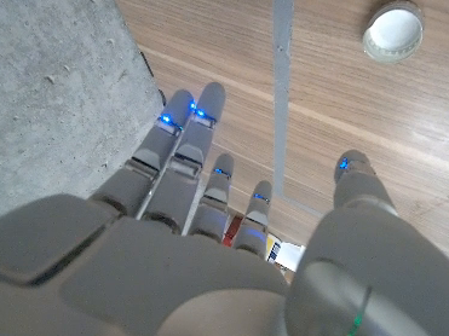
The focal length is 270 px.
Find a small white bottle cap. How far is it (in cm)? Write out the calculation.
Position in the image: (396, 27)
Endpoints: (372, 20), (419, 43)
Span in the image = √((419 − 372)² + (43 − 20)²) = 52 px
Real span ≈ 3.6 cm
Depth = focal length × real span ÷ span in the image = 270 × 3.6 ÷ 52 = 18.7 cm
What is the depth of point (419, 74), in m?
0.215
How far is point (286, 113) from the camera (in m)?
0.332
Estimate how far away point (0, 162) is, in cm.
28.4
